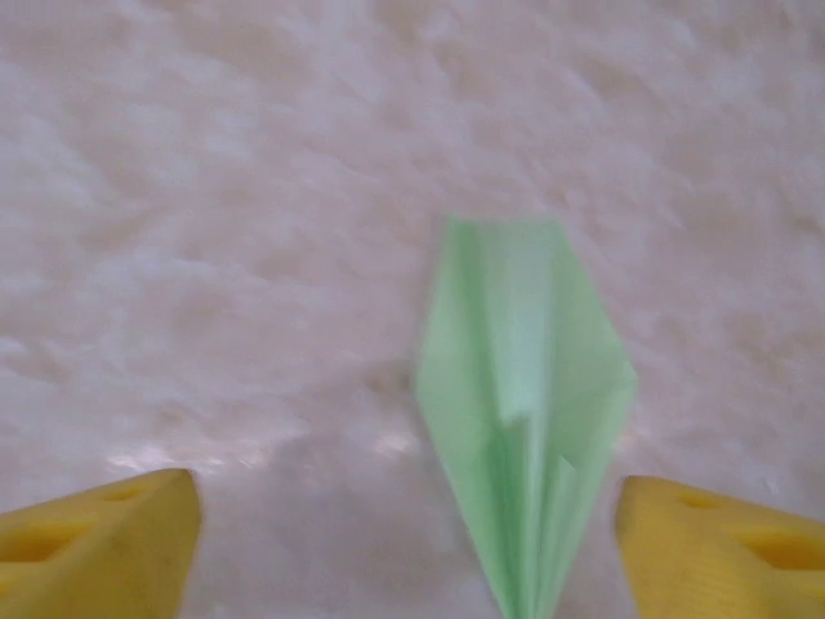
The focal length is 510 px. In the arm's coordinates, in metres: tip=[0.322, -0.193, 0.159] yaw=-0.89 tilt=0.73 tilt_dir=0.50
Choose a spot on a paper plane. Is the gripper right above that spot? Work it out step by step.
Paper plane: at (522, 413)
Where the gripper would land: (357, 469)
Gap right in the image ≈ 0.080 m
Gap up in the image ≈ 0.026 m
Image right, in the arm's axes = (cos(yaw), sin(yaw)) = (cos(-0.89), sin(-0.89)) = (0.629, -0.777)
Image up, in the arm's axes = (-sin(yaw), cos(yaw)) = (0.777, 0.629)
Move = gap right × image right + gap up × image up = 0.080 × (0.629, -0.777) + 0.026 × (0.777, 0.629) = (0.071, -0.046) m
Target = tip + move = (0.322, -0.193) + (0.071, -0.046) = (0.393, -0.239) m
Distance to move = √(0.071² + (-0.046)²) = 0.085 m
Lined up (within 0.02 m)? 0.085 ≥ 0.02, so no
